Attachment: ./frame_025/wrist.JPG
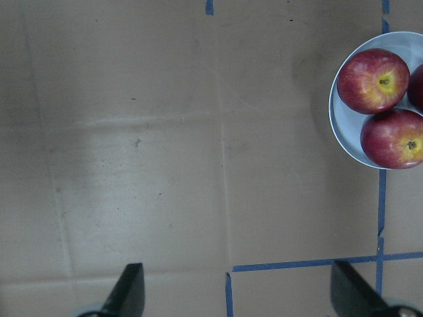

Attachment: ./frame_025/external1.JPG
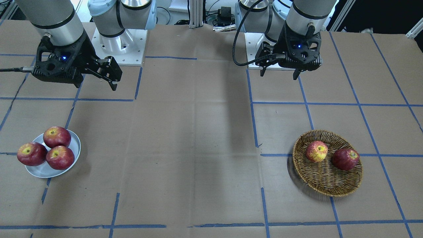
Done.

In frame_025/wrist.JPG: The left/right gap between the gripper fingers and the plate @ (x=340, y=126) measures 0.16 m to the right.
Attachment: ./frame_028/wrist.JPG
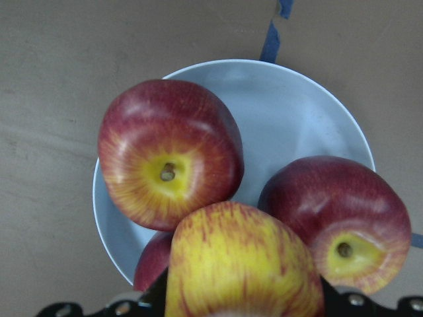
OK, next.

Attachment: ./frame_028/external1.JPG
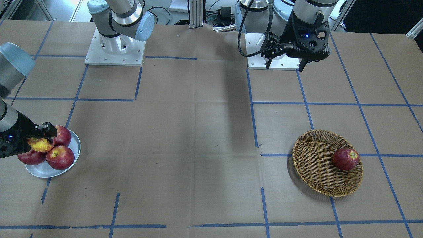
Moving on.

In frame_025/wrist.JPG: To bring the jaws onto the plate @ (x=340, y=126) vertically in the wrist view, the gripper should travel 0.08 m up.
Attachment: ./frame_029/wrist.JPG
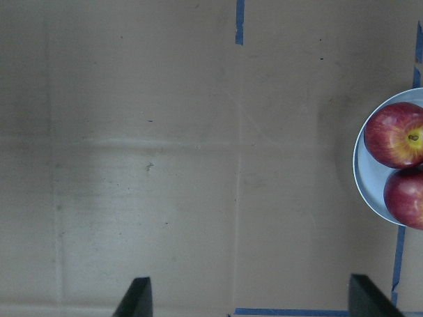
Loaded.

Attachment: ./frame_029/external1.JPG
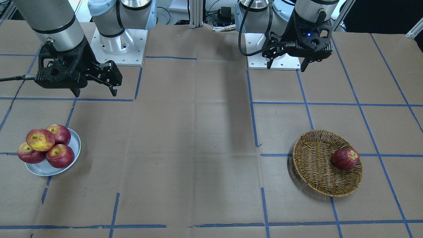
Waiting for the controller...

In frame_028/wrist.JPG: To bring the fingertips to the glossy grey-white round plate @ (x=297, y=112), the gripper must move 0.04 m to the right, 0.08 m up and 0.04 m forward.
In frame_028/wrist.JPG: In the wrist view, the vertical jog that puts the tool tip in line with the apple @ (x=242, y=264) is 0.03 m up.
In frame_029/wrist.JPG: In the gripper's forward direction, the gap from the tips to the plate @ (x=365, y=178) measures 0.27 m.
